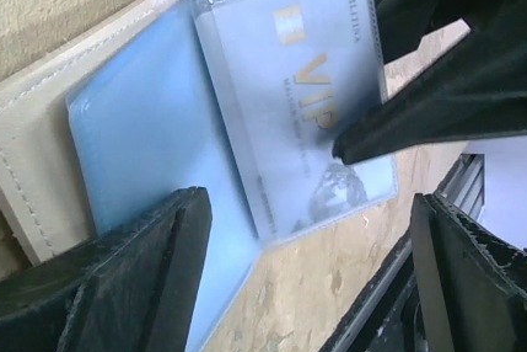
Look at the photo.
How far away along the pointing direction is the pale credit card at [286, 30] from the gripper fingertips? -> 4.3cm.
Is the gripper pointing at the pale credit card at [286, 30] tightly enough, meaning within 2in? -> Yes.
